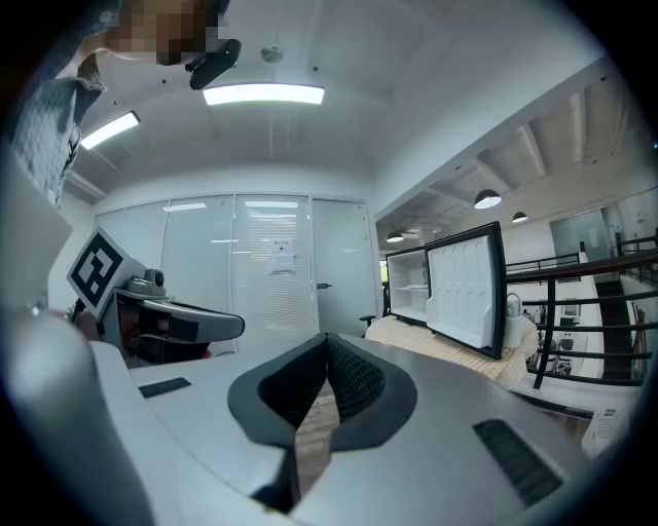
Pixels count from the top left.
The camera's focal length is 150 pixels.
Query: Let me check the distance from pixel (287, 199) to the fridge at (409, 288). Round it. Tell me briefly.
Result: Estimated: 1.9 meters.
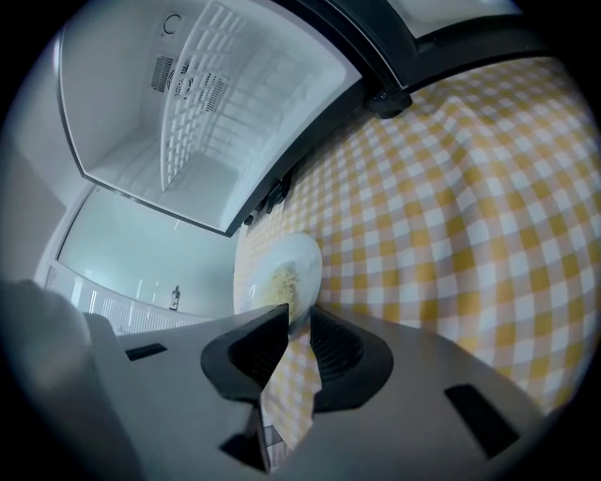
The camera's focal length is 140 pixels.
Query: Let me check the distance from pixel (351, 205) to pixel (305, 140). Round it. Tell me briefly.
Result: Estimated: 0.1 meters.
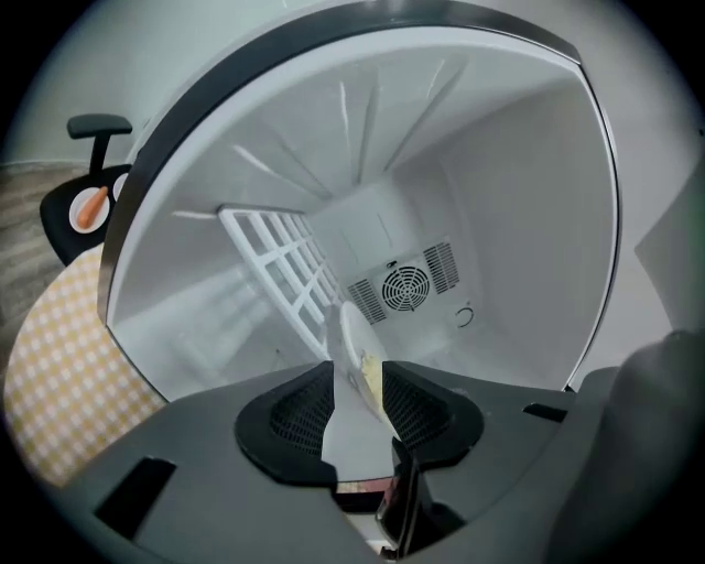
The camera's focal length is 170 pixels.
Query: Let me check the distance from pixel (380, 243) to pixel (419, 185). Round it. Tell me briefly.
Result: Estimated: 0.1 meters.
